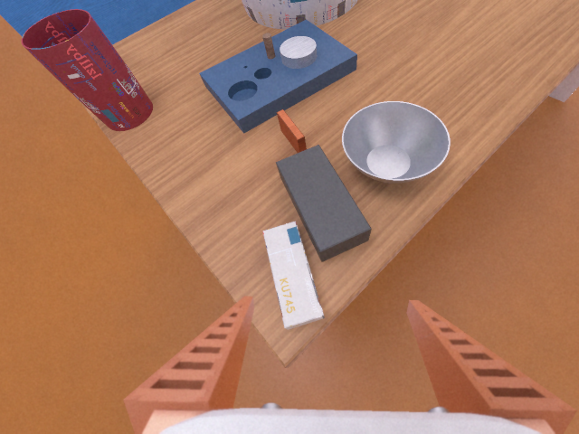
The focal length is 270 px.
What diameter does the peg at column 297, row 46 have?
~52 mm
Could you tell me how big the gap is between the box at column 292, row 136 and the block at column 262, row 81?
~31 mm
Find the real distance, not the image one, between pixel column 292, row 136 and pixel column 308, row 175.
~67 mm
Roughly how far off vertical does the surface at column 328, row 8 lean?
~8 deg
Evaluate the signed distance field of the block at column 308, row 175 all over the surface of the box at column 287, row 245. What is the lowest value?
~7 mm
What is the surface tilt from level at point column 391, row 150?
~0 deg
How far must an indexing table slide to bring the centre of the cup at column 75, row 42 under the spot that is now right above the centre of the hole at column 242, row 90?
~186 mm
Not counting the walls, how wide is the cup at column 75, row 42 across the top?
~76 mm
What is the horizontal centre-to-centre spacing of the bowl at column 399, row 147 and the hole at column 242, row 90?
~220 mm
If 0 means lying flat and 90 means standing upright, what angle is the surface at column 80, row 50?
~90 deg
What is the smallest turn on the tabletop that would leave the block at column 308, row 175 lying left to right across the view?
~68 deg
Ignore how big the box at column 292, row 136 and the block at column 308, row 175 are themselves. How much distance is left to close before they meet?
~18 mm
